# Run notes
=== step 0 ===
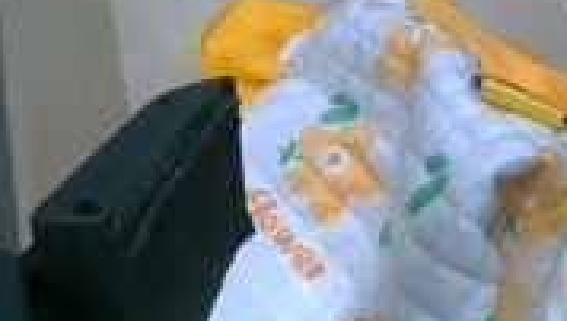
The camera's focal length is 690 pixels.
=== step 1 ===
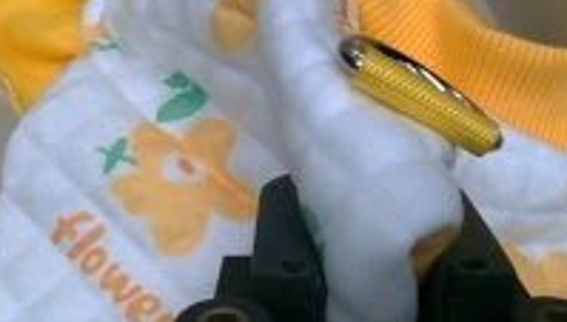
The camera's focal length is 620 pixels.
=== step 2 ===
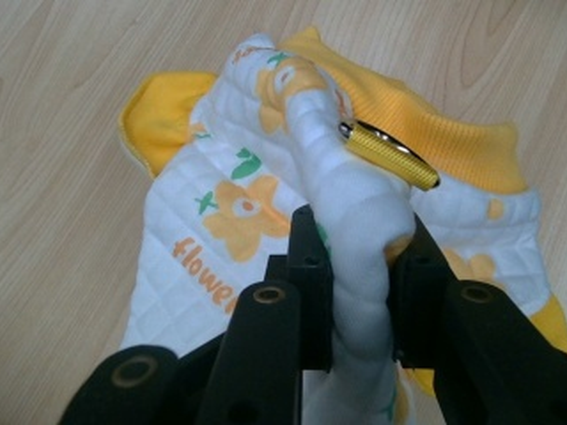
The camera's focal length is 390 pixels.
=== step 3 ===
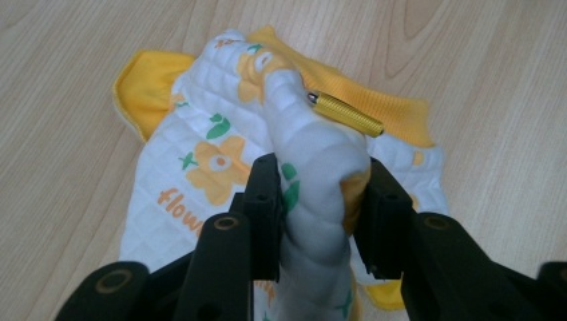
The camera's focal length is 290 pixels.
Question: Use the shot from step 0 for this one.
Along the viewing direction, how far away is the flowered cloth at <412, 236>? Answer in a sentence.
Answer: The distance from the camera to the flowered cloth at <412, 236> is 146 millimetres.

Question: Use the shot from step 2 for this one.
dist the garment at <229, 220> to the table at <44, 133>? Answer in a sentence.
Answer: The real-world distance between the garment at <229, 220> and the table at <44, 133> is approximately 205 millimetres.

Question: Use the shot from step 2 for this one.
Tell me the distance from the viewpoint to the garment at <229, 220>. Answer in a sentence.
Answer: The garment at <229, 220> sits 111 millimetres from the camera.

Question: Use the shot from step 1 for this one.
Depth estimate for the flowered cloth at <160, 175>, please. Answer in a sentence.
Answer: The depth of the flowered cloth at <160, 175> is 111 millimetres.

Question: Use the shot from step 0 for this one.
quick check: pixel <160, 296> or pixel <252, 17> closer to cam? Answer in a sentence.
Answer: Depth-wise, of pixel <160, 296> and pixel <252, 17>, the nearer is pixel <160, 296>.

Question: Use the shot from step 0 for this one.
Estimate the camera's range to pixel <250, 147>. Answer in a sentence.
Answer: Looking through the camera, pixel <250, 147> is about 204 millimetres away.

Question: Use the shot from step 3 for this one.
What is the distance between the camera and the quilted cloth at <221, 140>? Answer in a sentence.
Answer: The quilted cloth at <221, 140> appears at a camera distance of 121 millimetres.

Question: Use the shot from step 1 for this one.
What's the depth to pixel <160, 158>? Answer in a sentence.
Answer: The range from the camera to pixel <160, 158> is 113 millimetres.

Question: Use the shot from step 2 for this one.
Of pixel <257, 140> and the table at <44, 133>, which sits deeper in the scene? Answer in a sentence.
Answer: Of pixel <257, 140> and the table at <44, 133>, the one sitting further away is the table at <44, 133>.

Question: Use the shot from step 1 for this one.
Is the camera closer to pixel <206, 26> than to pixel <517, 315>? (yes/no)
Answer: no

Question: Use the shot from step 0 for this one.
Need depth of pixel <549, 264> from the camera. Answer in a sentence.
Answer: The picture puts pixel <549, 264> at a depth of 153 millimetres.

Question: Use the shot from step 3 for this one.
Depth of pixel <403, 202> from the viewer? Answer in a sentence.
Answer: The camera is separated from pixel <403, 202> by 73 millimetres.

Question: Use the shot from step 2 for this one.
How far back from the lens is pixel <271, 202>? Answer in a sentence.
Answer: Relative to the camera, pixel <271, 202> sits at a depth of 111 millimetres.

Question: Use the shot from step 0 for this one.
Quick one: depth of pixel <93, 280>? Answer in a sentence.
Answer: From where the picture was taken, pixel <93, 280> is about 71 millimetres away.

